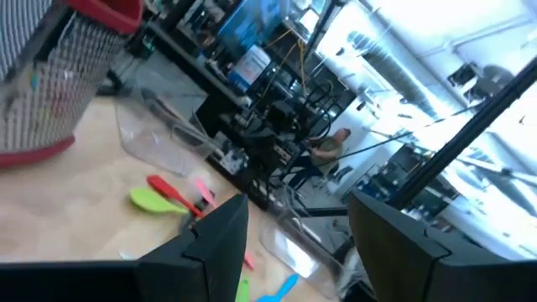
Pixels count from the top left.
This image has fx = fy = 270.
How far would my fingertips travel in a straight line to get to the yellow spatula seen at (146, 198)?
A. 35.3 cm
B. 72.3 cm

A

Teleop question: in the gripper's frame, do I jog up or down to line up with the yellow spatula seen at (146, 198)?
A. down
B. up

A

